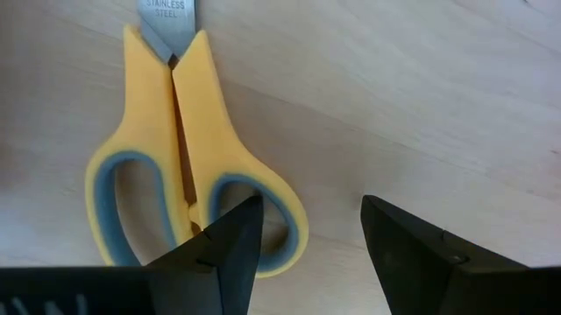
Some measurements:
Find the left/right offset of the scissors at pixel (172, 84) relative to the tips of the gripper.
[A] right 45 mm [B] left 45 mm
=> [B]
